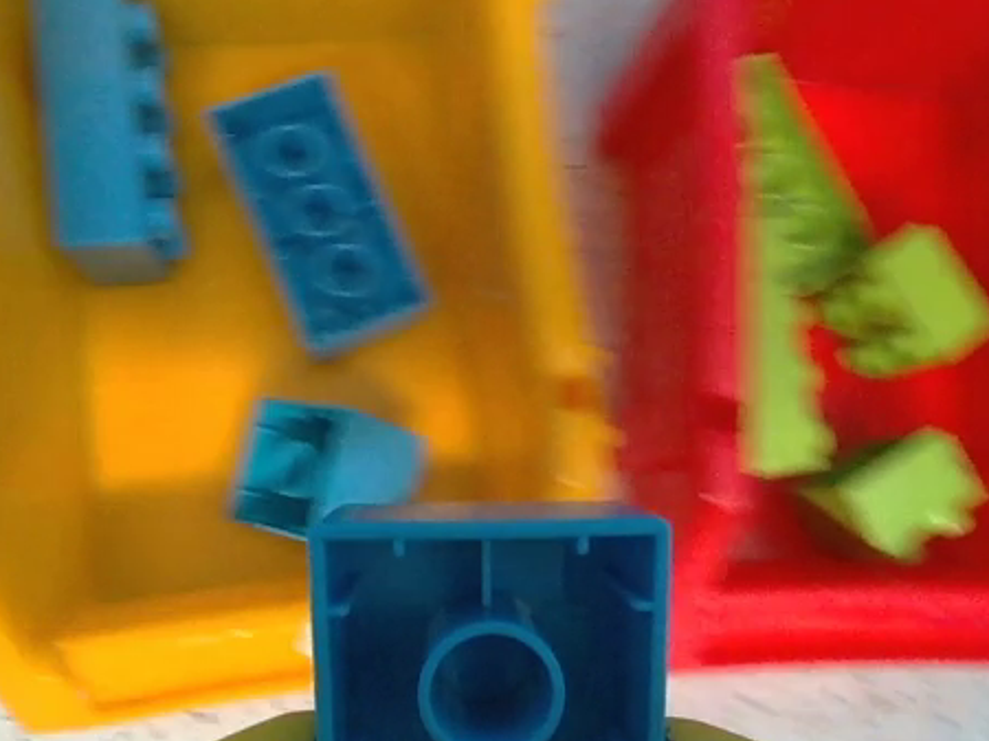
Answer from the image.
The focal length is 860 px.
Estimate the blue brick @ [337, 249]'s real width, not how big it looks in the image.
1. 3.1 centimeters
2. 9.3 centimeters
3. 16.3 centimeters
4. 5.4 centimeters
1
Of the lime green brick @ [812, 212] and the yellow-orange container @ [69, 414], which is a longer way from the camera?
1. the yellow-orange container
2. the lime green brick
2
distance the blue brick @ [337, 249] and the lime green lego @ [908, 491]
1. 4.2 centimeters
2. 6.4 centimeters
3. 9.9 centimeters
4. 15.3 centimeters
4
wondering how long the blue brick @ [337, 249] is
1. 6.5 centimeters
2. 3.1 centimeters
1
